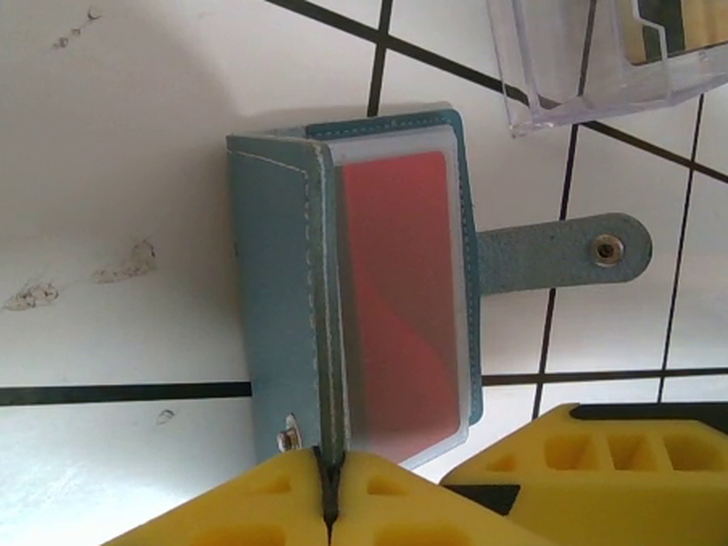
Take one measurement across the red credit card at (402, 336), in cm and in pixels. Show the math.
Real span ≈ 8.2 cm
Edges: (398, 157), (405, 458)
Span in pixels = √((405 − 398)² + (458 − 157)²) = 301 px
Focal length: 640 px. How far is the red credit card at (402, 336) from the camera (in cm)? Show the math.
Depth = focal length × real span ÷ span in pixels = 640 × 8.2 ÷ 301 = 17.4 cm
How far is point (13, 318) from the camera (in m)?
0.130
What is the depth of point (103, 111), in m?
0.137
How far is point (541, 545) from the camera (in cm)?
6.5
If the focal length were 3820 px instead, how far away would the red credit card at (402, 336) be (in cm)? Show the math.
Depth = focal length × real span ÷ span in pixels = 3820 × 8.2 ÷ 301 = 104.1 cm
